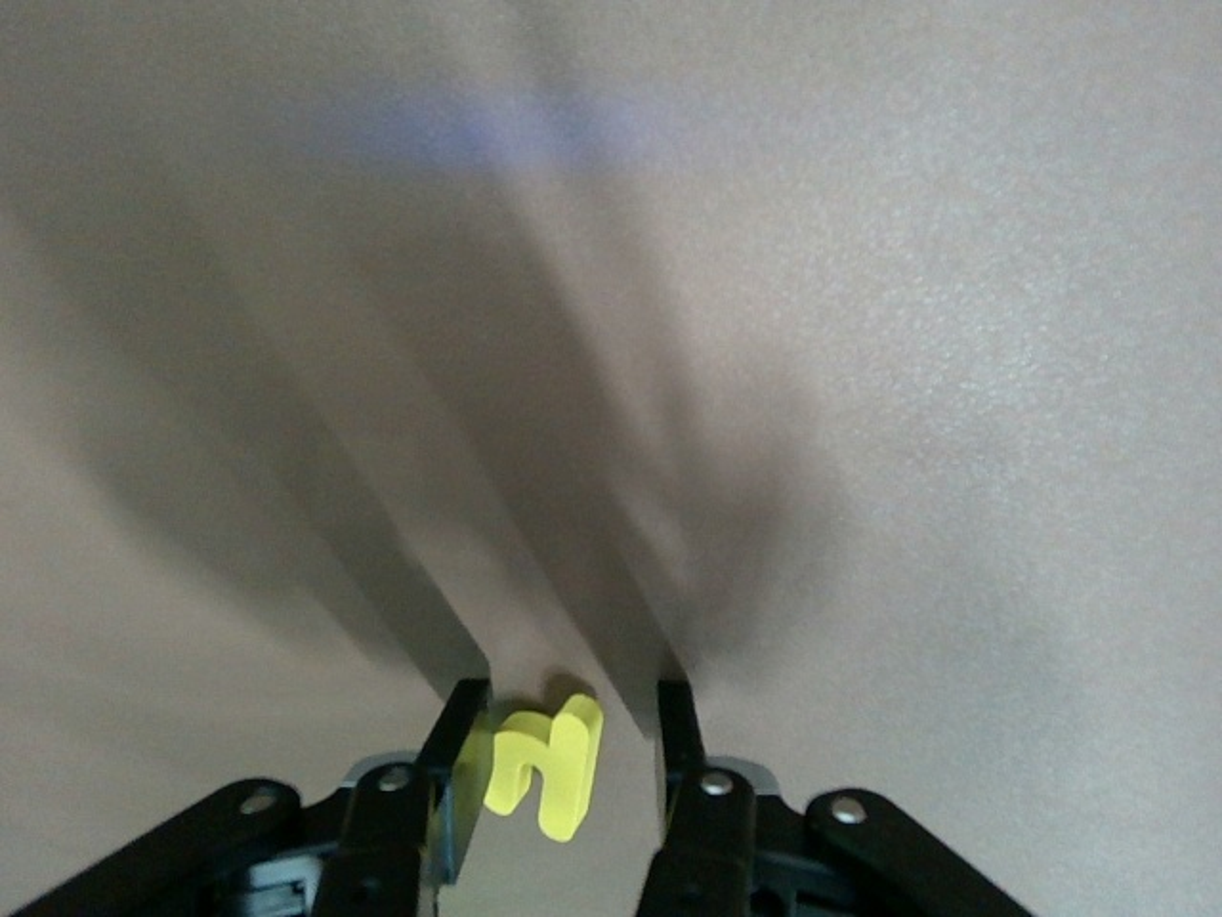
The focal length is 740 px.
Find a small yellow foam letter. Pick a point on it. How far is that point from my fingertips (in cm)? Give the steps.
Where the fingertips would meet: at (570, 746), depth ≈ 16.4 cm
Small yellow foam letter: at (531, 744), depth ≈ 15.5 cm
Ahead = object depth - fingertip depth = 15.5 - 16.4 = -0.9 cm
Right of the fingertips ≈ -0.8 cm
Down from the fingertips ≈ -0.4 cm
Distance = sqrt(ahead^2 + right^2 + down^2) = sqrt((-0.9)^2 + (-0.8)^2 + (-0.4)^2) = 1.3 cm
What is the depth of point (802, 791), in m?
0.163
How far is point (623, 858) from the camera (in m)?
0.181
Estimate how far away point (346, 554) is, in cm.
14.7
